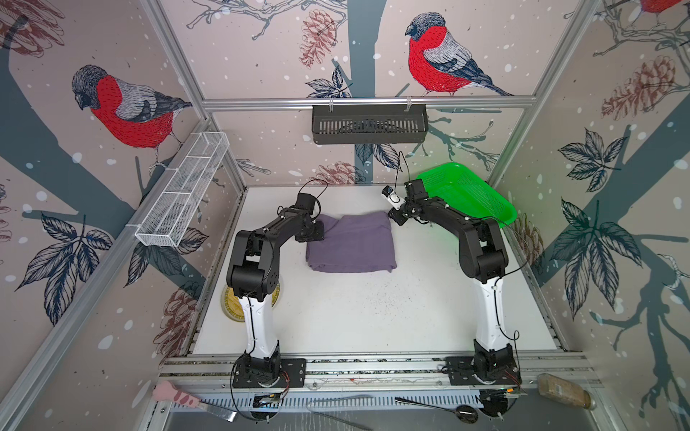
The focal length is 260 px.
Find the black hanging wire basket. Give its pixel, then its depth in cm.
(331, 124), 97.4 cm
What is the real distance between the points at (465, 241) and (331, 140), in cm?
58.0
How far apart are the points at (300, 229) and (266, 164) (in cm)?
59.3
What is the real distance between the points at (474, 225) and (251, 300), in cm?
54.5
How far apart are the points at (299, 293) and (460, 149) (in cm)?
89.7
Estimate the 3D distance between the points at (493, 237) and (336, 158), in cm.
76.8
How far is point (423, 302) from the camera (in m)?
0.878
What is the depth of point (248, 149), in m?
1.155
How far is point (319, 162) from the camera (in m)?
1.211
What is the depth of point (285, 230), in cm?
65.9
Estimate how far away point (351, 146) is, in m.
1.147
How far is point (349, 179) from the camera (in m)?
1.276
